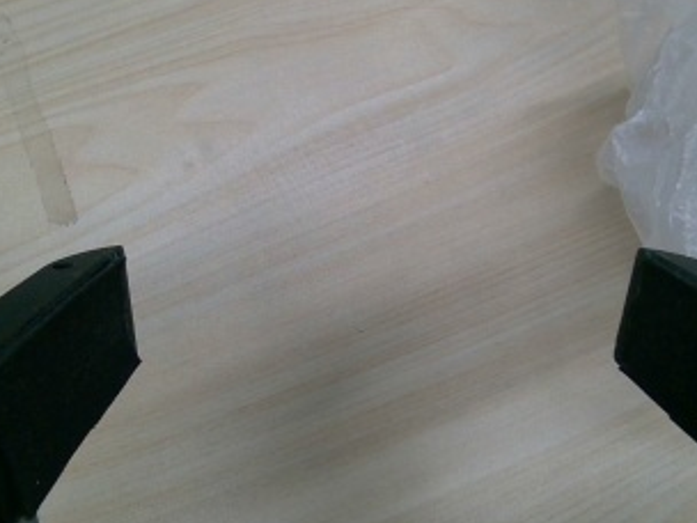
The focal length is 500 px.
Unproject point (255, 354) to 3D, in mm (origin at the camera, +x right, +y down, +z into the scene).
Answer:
(-28, 28, 151)

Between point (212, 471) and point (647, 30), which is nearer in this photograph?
point (212, 471)

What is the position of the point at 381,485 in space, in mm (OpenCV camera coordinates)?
(10, 65, 143)

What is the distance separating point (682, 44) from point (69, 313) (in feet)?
0.665

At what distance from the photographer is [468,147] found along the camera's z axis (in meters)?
0.166

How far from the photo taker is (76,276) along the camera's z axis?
7.8 centimetres

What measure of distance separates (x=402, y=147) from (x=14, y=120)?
133 mm

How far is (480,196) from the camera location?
0.162 meters

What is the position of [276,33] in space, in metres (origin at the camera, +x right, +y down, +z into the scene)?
(-0.026, -0.081, 0.174)

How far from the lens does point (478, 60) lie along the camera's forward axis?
6.81 inches

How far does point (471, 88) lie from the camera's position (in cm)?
17.1

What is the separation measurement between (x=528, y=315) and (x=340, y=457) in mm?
71

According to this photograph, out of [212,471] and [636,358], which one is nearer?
[636,358]

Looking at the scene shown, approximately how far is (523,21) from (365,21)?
2.21 inches

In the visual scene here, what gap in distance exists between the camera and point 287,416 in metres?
0.147

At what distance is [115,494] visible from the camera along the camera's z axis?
14.2cm

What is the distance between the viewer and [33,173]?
163 mm

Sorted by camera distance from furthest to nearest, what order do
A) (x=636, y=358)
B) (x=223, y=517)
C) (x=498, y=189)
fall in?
(x=498, y=189)
(x=223, y=517)
(x=636, y=358)

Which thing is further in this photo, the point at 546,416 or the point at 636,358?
the point at 546,416

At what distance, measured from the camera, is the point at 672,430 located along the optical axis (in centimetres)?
14.8

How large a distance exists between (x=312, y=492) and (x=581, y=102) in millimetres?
153

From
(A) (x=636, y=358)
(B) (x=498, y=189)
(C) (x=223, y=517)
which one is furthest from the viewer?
(B) (x=498, y=189)

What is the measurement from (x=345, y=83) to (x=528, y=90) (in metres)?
0.063
